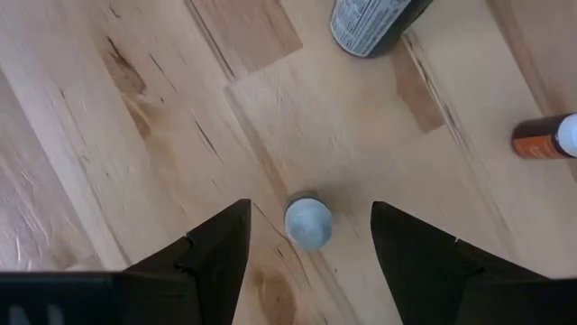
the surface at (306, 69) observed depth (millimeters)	138
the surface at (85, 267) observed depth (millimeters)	136
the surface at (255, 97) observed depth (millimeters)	137
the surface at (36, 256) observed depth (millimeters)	136
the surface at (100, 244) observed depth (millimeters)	136
